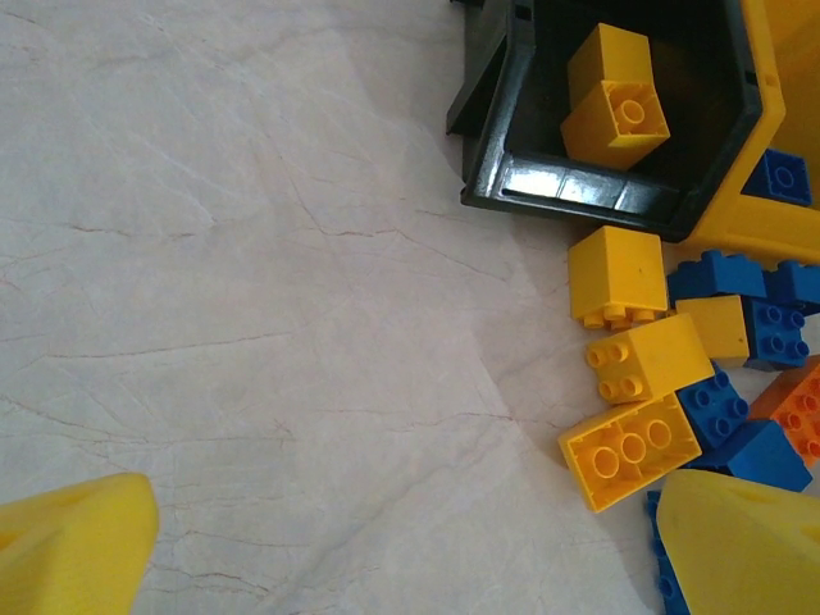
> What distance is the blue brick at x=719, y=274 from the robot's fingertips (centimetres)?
22.9 cm
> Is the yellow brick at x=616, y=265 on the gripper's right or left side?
right
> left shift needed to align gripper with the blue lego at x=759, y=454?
no
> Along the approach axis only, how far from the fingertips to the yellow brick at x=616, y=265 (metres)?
0.149 m
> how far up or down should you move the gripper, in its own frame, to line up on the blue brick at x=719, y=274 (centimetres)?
down by 2.2 cm
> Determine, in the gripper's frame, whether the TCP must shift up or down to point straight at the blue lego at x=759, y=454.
down
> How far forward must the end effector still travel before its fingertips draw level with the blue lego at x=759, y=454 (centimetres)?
10.5 cm
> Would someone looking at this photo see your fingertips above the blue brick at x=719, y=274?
no
